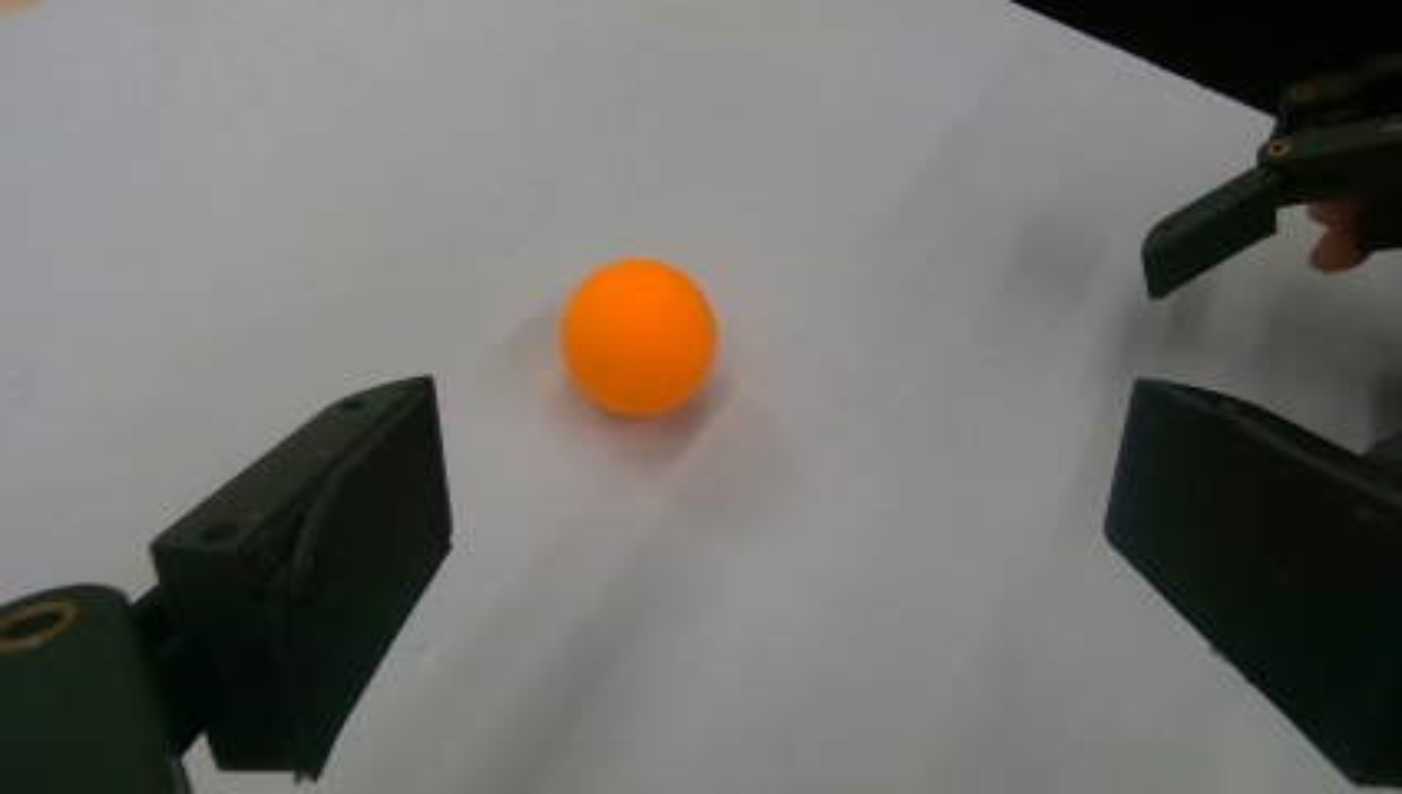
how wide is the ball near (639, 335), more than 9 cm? No
